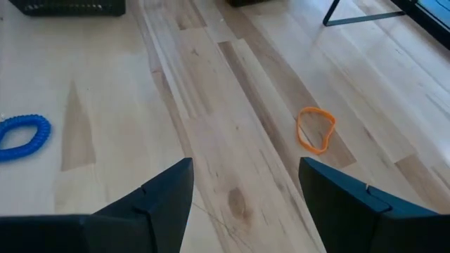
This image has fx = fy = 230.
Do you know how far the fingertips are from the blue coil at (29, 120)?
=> around 248 millimetres
